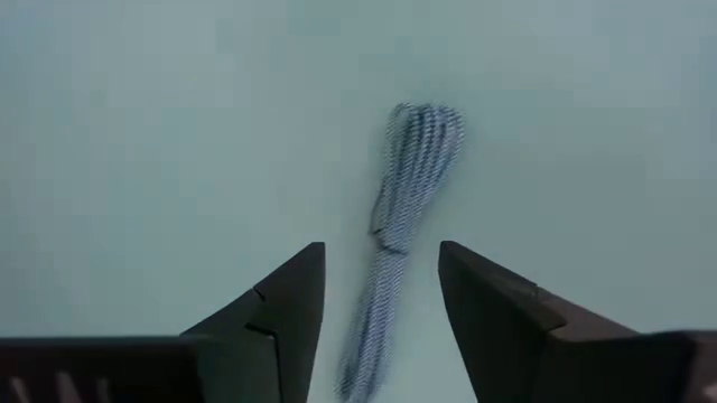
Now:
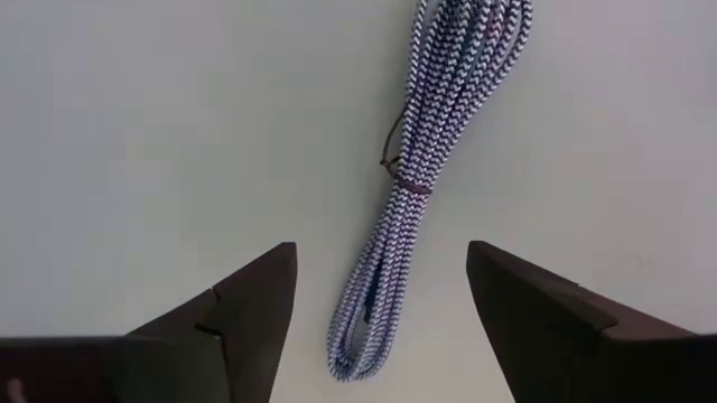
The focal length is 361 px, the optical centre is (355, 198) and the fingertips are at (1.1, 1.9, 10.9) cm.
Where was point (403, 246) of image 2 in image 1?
[390, 292]
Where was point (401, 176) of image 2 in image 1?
[384, 243]
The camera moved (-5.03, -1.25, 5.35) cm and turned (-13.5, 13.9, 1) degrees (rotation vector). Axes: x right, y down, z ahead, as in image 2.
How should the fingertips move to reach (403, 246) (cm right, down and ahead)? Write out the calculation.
Match in image 1: (390, 292)
Lens distortion: small
Without the rotation = (390, 292) rotated by (13.5, -13.9, -1) degrees = (303, 205)
Parallax in x = 303 − 403 = -100 px
Pixels from centre = 303 − 355 = -52 px
Depth = (focal length × move right − pixels from centre × move ahead) / parallax = (361 × (-5.03) − (-52) × 5.35) / (-100) = (-1815.83 − (-278.2)) / (-100) = -1537.63 / (-100) = 15.4 cm
Right of the camera = (x − centre x) × depth / focal length = (403 − 355) × 15.4 / 361 = 2.0 cm
Down from the camera = (y − centre y) × depth / focal length = (246 − 198) × 15.4 / 361 = 2.0 cm
Offset = (right, down, depth) − fingertips = (2.0, 2.0, 15.4) − (1.1, 1.9, 10.9) = (0.9, 0.1, 4.5) cm
Between the fingers? no
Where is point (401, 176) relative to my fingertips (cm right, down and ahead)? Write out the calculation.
Match in image 1: (384, 243)
Lens distortion: small
Without the rotation = (384, 243) rotated by (13.5, -13.9, -1) degrees = (295, 157)
Parallax in x = 295 − 401 = -106 px
Pixels from centre = 295 − 355 = -60 px
Depth = (focal length × move right − pixels from centre × move ahead) / parallax = (361 × (-5.03) − (-60) × 5.35) / (-106) = (-1815.83 − (-321)) / (-106) = -1494.83 / (-106) = 14.1 cm
Right of the camera = (x − centre x) × depth / focal length = (401 − 355) × 14.1 / 361 = 1.8 cm
Down from the camera = (y − centre y) × depth / focal length = (176 − 198) × 14.1 / 361 = -0.9 cm
Offset = (right, down, depth) − fingertips = (1.8, -0.9, 14.1) − (1.1, 1.9, 10.9) = (0.7, -2.8, 3.2) cm
Between the fingers? no
